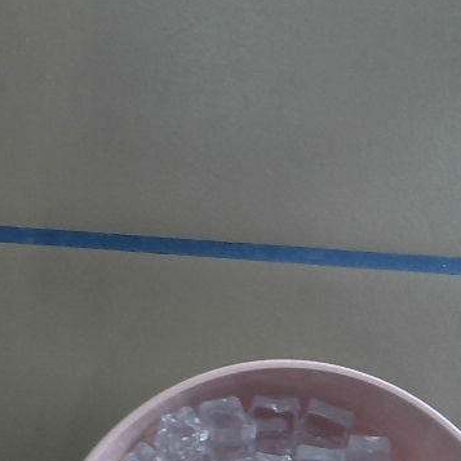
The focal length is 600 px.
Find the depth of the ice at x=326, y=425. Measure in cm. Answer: 29.3
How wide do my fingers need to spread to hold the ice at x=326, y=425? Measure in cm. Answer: 2.3
